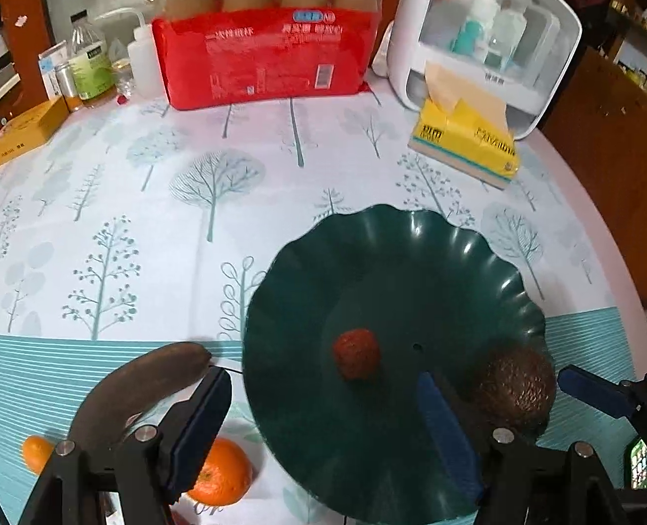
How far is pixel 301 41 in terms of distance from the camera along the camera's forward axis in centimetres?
31.0

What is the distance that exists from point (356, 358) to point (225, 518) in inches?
5.49

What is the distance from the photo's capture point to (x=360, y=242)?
0.245m

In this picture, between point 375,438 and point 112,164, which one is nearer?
point 375,438

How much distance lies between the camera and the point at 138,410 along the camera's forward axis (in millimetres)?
153

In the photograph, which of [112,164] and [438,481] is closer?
[438,481]

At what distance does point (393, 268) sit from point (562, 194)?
0.368 meters

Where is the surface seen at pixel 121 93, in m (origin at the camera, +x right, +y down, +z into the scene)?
(-0.348, -0.308, 0.389)

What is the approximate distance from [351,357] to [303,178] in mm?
191

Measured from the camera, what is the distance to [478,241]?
0.249 meters

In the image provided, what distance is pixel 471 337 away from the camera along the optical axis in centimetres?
21.7

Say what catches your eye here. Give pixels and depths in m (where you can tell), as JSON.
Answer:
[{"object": "yellow box", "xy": [25, 131]}, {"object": "dark green scalloped plate", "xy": [422, 265], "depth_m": 0.249}, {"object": "white storage box", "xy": [482, 41]}, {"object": "red cup package", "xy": [262, 56], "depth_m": 0.317}, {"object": "brown avocado", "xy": [514, 389], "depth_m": 0.148}, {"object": "dark elongated fruit", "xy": [138, 389], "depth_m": 0.153}]

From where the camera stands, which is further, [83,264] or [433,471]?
[83,264]

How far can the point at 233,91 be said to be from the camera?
356mm

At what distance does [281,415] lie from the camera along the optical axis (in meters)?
0.165

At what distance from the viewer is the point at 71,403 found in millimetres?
158

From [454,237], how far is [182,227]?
24.1 cm

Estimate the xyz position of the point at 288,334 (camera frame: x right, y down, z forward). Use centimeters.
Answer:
(-2.4, 4.8, 20.1)
